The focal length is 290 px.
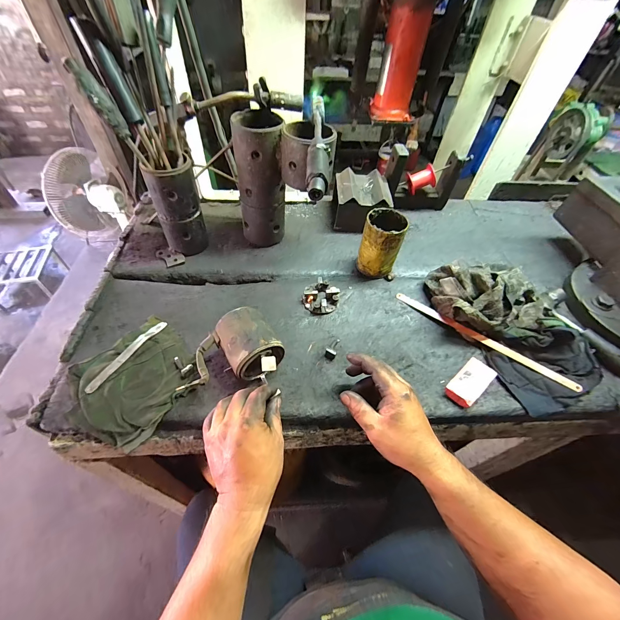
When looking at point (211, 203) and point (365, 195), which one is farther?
point (211, 203)

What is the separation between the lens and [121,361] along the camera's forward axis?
1.479 ft

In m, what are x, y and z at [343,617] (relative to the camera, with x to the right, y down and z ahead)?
(0.035, 0.327, 0.310)

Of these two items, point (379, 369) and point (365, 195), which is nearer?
point (379, 369)

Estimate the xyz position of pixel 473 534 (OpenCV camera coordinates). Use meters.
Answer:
(0.183, 0.252, 0.328)

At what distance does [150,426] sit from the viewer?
0.402 metres

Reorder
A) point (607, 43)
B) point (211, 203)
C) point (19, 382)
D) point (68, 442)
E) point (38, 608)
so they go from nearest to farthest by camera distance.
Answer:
point (68, 442), point (211, 203), point (38, 608), point (19, 382), point (607, 43)

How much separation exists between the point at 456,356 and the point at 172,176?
56.4 centimetres

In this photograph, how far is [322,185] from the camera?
36.1 cm

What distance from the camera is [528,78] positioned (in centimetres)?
70.9

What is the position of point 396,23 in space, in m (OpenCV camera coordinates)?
(0.206, -0.683, 0.696)

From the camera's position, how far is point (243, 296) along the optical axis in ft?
1.836

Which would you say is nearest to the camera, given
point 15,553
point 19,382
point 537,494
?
point 15,553

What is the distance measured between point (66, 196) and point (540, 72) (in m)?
1.917

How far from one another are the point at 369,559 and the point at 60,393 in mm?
583

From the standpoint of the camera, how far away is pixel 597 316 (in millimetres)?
527

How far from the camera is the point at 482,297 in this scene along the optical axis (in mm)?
495

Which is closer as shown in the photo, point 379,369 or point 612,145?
point 379,369

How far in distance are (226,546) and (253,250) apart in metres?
0.500

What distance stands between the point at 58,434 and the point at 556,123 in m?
1.485

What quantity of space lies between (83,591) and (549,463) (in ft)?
5.234

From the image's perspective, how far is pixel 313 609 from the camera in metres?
0.347

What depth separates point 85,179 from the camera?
152.4 cm
